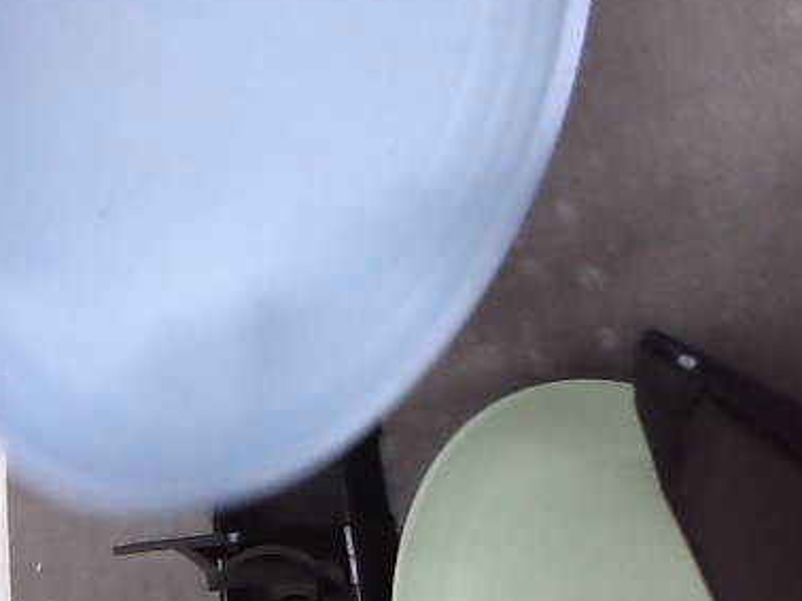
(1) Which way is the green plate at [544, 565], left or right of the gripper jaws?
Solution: right
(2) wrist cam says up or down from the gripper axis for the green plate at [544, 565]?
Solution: down
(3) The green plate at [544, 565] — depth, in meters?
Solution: 0.348 metres
